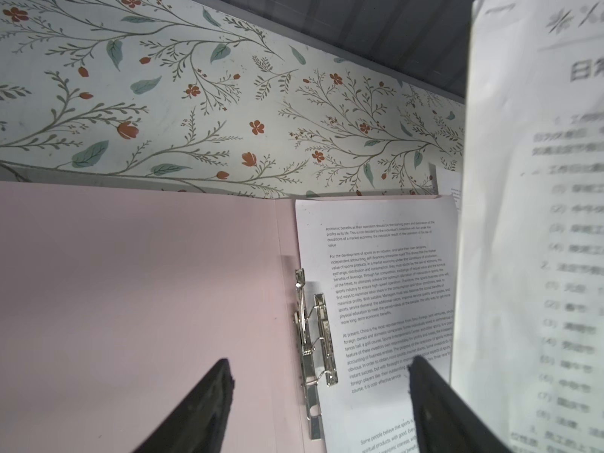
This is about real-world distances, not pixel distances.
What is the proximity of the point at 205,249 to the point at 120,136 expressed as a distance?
119 mm

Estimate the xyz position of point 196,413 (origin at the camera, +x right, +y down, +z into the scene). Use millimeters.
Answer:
(-28, 47, 71)

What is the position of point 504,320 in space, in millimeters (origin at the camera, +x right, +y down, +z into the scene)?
(111, 48, 130)

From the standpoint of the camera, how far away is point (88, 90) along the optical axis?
238mm

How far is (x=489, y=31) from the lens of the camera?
0.13 metres

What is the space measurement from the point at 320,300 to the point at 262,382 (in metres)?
0.08

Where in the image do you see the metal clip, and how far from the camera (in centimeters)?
(306, 337), 22.8 centimeters

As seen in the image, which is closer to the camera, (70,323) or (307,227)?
(70,323)

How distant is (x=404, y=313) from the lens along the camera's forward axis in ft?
0.88

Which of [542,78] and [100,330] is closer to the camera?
[542,78]

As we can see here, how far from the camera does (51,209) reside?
0.667 feet

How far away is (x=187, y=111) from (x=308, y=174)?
13.4 cm

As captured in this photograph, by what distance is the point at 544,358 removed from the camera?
0.389 ft

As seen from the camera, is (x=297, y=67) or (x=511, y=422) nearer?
(x=511, y=422)

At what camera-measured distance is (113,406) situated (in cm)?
18.0

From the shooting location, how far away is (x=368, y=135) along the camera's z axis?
0.34 meters

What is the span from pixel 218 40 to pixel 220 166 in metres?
0.15

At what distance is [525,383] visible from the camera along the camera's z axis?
124 millimetres
